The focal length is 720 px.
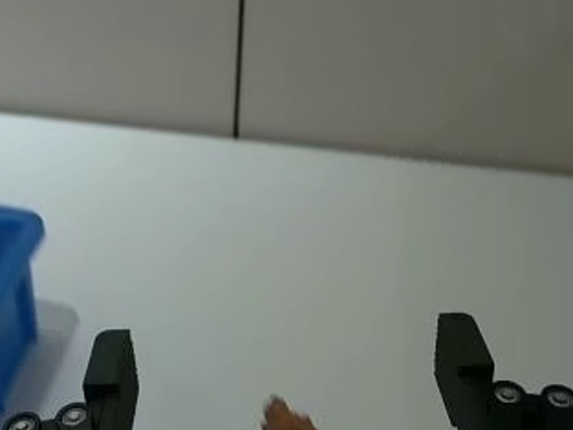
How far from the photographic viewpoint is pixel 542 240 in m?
0.507

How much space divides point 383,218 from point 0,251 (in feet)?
0.850

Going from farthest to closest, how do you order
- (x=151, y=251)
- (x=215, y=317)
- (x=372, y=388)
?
(x=151, y=251) > (x=215, y=317) > (x=372, y=388)

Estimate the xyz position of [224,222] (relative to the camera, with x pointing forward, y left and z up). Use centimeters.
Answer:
(49.4, 4.3, -0.4)

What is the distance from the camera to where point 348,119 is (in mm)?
571

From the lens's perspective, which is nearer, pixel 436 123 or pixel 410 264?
pixel 410 264

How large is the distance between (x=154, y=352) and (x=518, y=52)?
0.334 meters

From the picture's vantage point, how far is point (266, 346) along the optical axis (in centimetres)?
40.8

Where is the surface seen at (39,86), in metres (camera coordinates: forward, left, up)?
(0.580, 0.203, 0.105)

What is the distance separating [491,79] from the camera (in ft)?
1.765

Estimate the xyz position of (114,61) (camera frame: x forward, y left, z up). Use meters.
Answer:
(0.560, 0.136, 0.122)

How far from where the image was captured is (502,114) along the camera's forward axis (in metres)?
0.554

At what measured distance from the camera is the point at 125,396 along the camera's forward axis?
16.3 cm

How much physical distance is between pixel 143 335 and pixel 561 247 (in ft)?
0.947

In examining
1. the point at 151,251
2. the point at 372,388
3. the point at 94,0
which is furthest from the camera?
the point at 94,0

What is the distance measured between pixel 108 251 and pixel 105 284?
3.0 cm

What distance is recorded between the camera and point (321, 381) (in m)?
0.392

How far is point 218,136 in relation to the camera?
0.591 m

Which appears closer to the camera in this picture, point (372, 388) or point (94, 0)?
point (372, 388)

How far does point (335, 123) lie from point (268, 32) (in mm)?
92

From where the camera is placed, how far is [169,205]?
0.504 meters

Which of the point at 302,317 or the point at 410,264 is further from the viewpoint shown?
the point at 410,264

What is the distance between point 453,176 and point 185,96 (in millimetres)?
220
